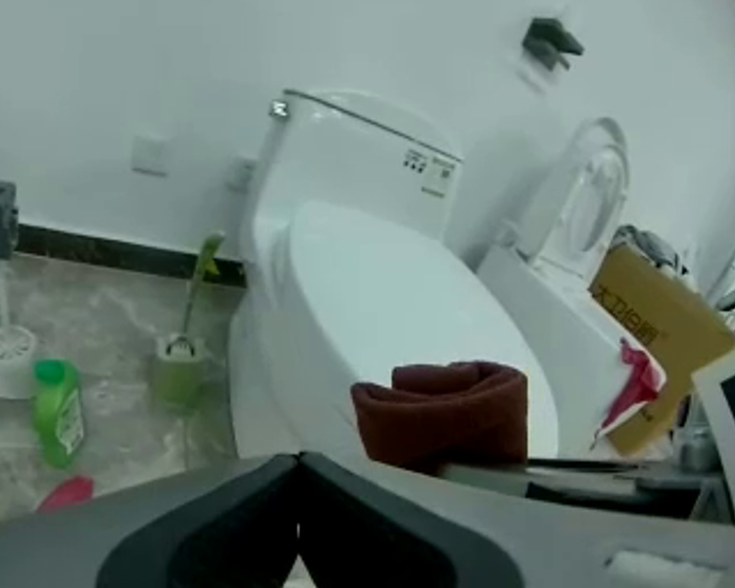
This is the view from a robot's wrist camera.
the green bottle near [54, 406] or the spot at [116, 402] in front ... the green bottle near [54, 406]
the green bottle near [54, 406] / the toilet near [362, 294] distance ... 434 millimeters
the toilet near [362, 294] depth ... 371 millimeters
the spot at [466, 503] camera range ... 81 millimeters
the spot at [609, 377] depth from viewpoint ... 817 millimeters
depth reading for the spot at [526, 3] ... 833 millimeters
camera-to-spot at [164, 213] distance ... 804 millimeters
